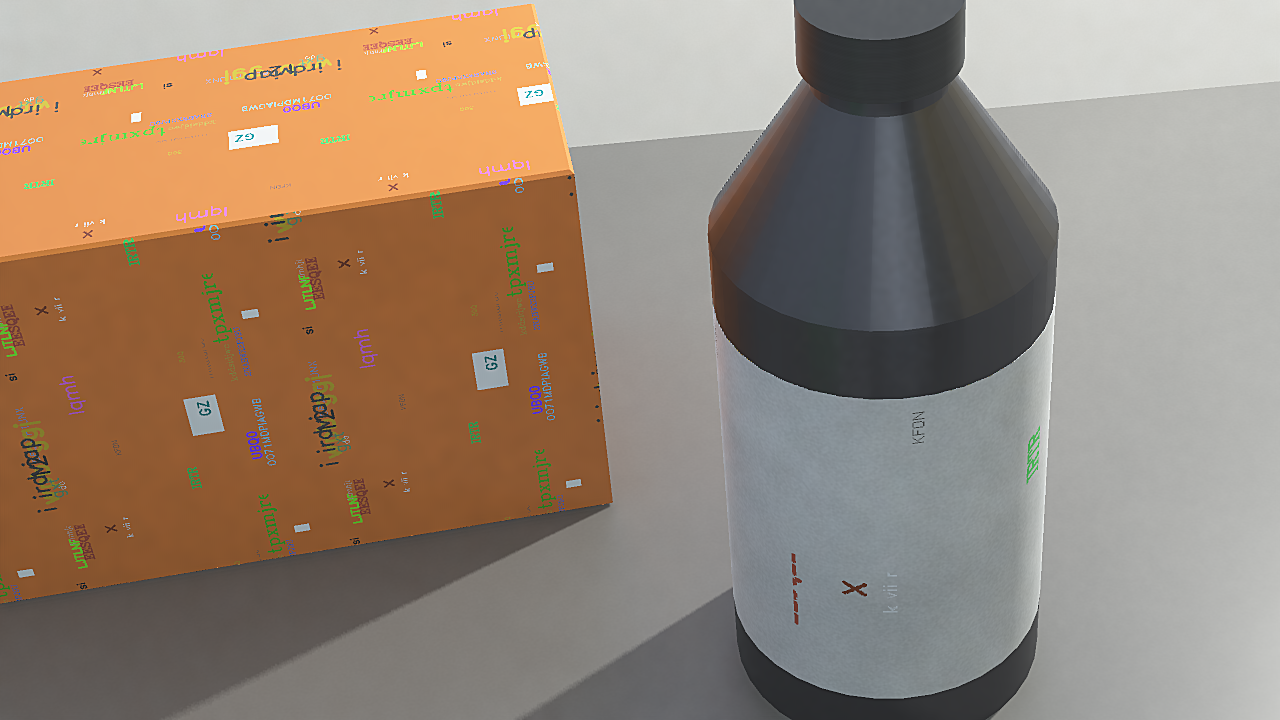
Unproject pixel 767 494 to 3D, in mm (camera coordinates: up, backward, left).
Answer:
(-26, -438, -25)

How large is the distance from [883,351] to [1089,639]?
4.74 inches

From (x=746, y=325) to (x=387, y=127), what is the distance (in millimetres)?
114

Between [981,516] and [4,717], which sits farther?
[4,717]

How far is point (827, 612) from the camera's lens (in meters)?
0.448

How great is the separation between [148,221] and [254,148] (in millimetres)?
31

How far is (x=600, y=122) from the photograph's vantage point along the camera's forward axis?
0.896 m

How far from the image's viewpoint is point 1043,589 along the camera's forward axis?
0.501 metres

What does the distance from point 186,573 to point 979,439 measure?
0.204 m

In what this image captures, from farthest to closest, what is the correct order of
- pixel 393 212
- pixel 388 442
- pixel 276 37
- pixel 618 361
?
pixel 276 37
pixel 618 361
pixel 388 442
pixel 393 212

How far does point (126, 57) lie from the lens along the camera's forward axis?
866 mm

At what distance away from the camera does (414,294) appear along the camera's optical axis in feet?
1.588

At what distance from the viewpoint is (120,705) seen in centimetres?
49.5

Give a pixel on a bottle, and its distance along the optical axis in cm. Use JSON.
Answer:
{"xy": [884, 378], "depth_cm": 40.5}

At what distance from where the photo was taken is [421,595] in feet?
1.687

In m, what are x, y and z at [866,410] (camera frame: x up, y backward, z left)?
(-0.009, -0.410, -0.041)

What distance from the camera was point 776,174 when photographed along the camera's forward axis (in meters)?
0.405

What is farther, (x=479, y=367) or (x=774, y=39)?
(x=774, y=39)
